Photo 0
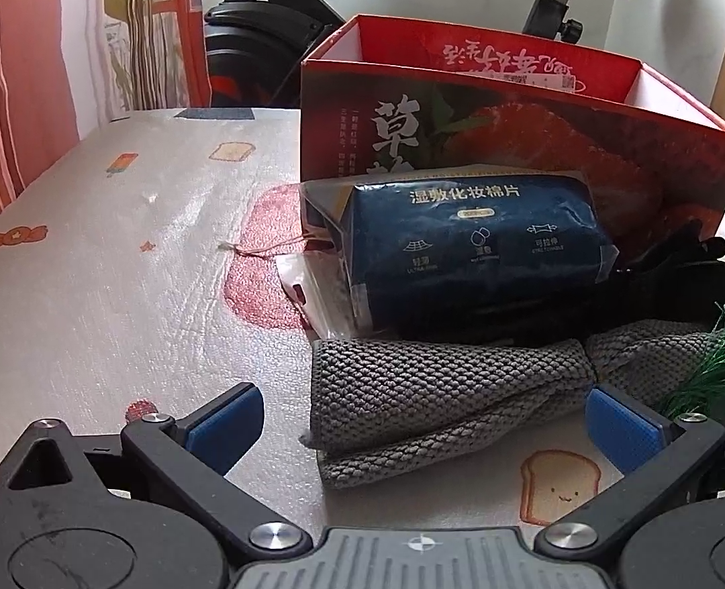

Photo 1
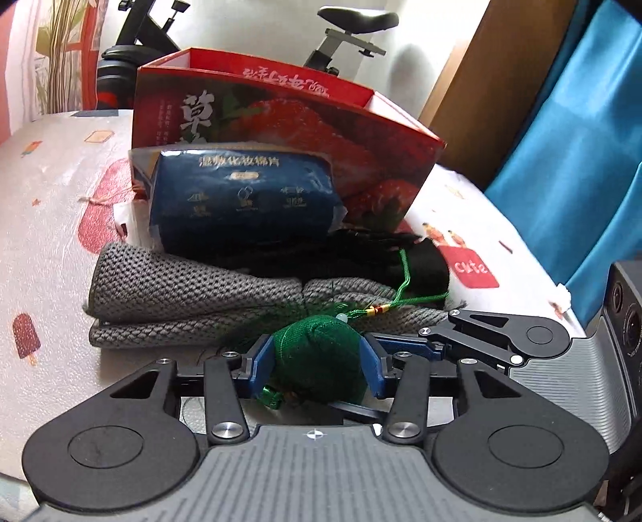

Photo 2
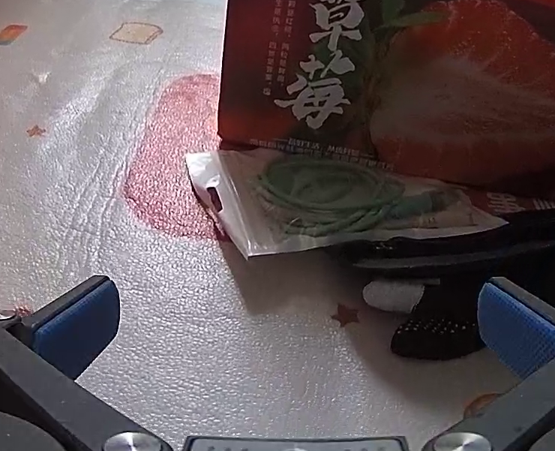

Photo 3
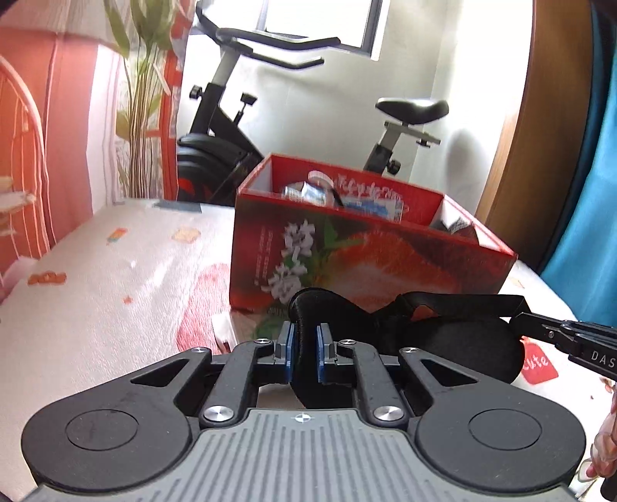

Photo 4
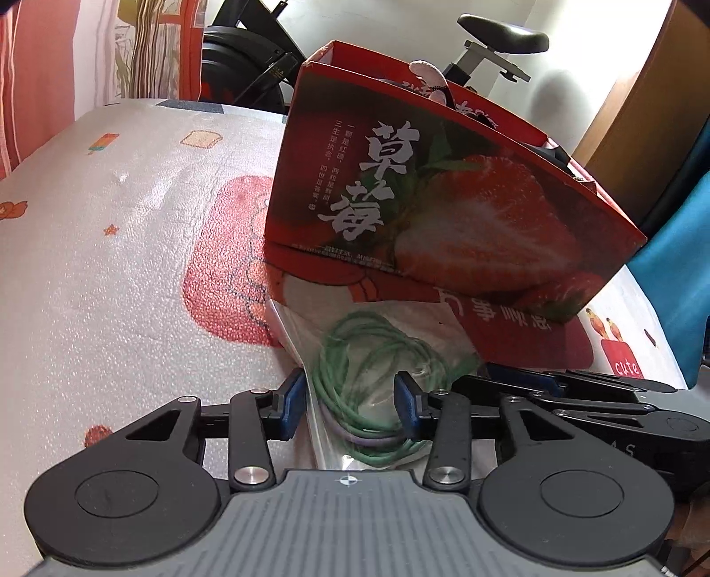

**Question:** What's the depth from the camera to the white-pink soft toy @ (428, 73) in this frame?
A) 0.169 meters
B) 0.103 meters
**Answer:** A) 0.169 meters

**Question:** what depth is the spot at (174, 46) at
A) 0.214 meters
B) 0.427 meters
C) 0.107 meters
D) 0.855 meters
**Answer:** B) 0.427 meters

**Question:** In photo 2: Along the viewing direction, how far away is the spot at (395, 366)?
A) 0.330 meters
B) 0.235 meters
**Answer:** B) 0.235 meters

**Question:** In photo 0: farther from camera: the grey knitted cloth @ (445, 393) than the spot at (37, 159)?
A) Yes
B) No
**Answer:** B) No

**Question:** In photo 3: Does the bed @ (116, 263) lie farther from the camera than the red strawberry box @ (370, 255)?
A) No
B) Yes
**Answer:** B) Yes

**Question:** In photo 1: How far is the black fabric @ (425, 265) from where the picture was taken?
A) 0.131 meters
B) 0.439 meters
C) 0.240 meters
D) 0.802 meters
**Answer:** C) 0.240 meters

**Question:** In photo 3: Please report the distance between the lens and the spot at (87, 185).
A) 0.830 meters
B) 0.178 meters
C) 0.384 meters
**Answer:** C) 0.384 meters

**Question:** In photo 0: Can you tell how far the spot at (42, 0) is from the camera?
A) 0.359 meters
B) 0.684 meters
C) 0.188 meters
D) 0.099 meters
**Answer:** A) 0.359 meters

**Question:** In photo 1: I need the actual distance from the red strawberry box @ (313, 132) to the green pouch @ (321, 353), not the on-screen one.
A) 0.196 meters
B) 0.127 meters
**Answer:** A) 0.196 meters

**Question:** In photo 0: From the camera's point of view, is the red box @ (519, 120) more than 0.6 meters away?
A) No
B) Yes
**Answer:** A) No

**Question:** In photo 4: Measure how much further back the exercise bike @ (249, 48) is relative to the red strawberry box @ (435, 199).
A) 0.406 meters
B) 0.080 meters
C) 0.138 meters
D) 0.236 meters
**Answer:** A) 0.406 meters

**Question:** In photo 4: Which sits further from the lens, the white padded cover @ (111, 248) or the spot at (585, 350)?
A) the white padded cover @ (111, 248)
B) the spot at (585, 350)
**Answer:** B) the spot at (585, 350)

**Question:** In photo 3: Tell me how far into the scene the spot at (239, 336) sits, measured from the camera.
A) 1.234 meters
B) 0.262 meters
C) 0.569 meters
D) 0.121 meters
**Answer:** B) 0.262 meters

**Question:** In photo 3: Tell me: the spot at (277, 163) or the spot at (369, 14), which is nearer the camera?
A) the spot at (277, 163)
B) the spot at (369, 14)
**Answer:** A) the spot at (277, 163)

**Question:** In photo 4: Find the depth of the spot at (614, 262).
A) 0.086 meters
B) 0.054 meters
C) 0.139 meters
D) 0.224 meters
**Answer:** D) 0.224 meters

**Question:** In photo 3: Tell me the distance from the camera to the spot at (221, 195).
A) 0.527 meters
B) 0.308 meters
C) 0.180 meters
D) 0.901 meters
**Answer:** D) 0.901 meters

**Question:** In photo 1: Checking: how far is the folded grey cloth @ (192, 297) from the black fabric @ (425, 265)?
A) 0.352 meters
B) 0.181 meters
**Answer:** B) 0.181 meters

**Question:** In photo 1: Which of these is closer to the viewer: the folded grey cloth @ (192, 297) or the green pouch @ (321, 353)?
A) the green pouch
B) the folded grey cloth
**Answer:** A) the green pouch

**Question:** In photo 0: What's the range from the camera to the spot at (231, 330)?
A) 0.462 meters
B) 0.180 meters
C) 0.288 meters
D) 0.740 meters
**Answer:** C) 0.288 meters

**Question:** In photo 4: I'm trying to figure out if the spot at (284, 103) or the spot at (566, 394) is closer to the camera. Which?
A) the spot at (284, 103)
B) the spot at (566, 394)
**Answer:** B) the spot at (566, 394)

